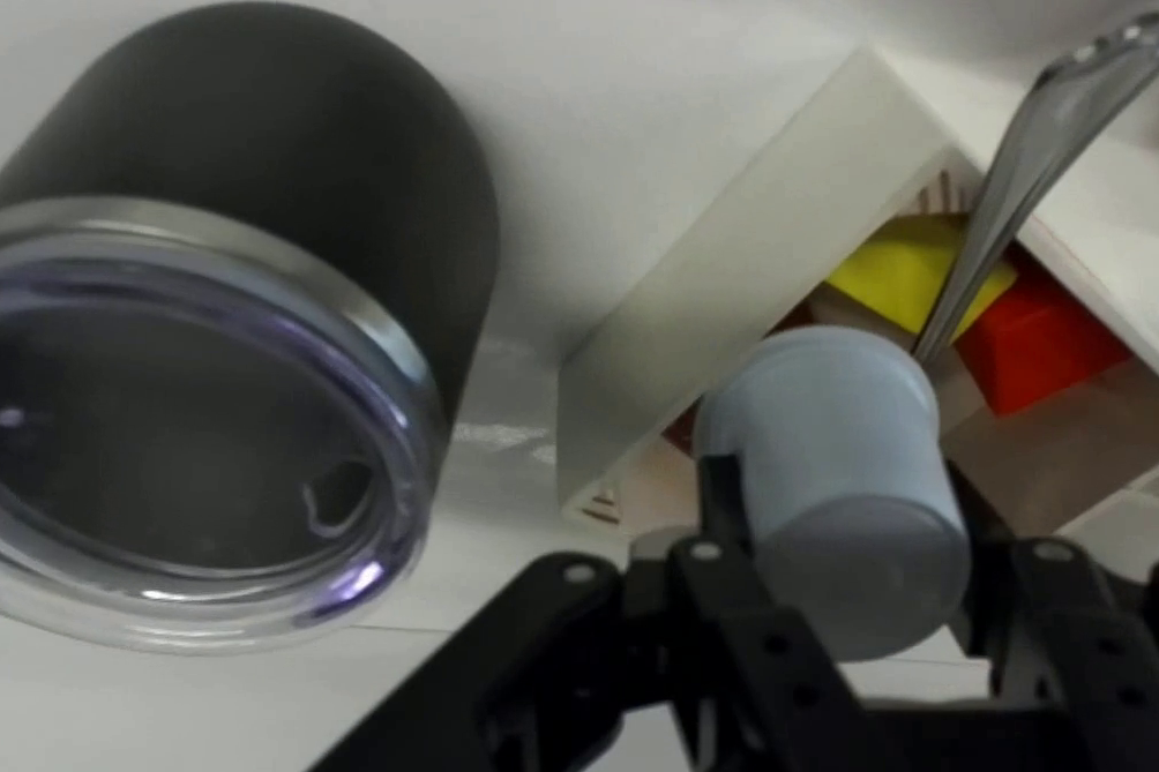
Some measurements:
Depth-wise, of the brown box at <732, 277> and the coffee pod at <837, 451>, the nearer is the coffee pod.
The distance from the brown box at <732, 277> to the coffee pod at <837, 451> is 8.0 cm.
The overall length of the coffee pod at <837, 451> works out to 6.6 cm.
